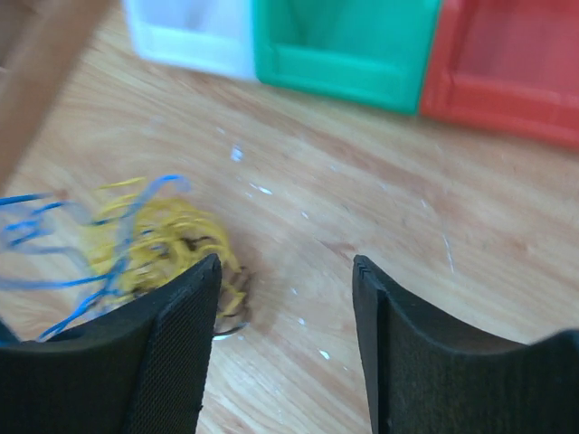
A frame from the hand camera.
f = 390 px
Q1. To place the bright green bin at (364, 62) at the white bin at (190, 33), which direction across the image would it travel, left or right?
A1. Left.

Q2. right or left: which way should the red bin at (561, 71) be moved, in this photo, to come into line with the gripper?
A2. Left.

